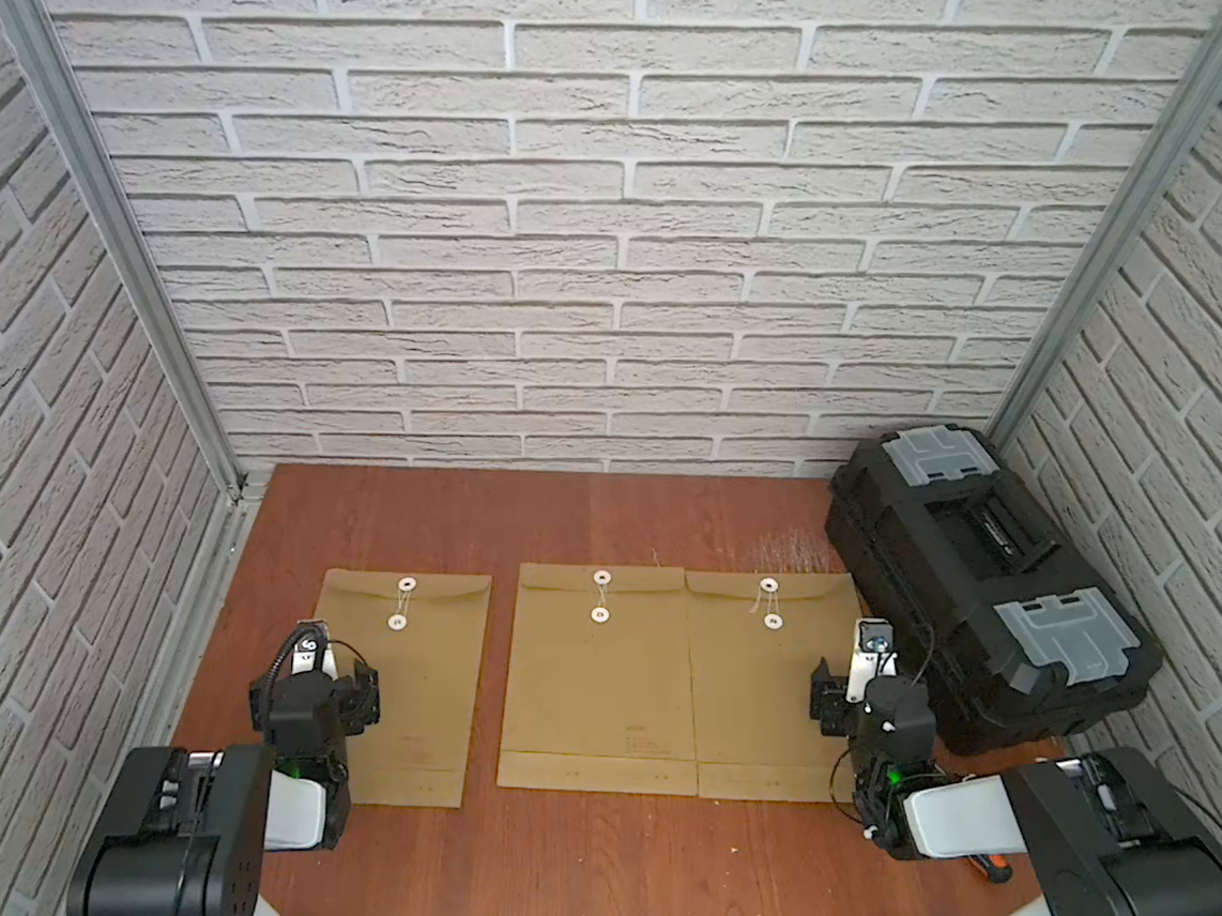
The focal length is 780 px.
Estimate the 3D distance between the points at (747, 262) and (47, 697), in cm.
96.1
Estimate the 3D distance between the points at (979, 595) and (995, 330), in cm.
41.4
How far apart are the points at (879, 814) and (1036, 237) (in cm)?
73.7
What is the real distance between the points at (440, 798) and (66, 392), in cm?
61.9
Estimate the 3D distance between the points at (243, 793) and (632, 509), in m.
0.81
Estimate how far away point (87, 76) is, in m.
0.81
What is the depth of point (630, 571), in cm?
112.1
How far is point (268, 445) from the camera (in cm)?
123.0
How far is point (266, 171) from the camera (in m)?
0.90
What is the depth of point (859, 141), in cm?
87.1
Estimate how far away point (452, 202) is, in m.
0.94
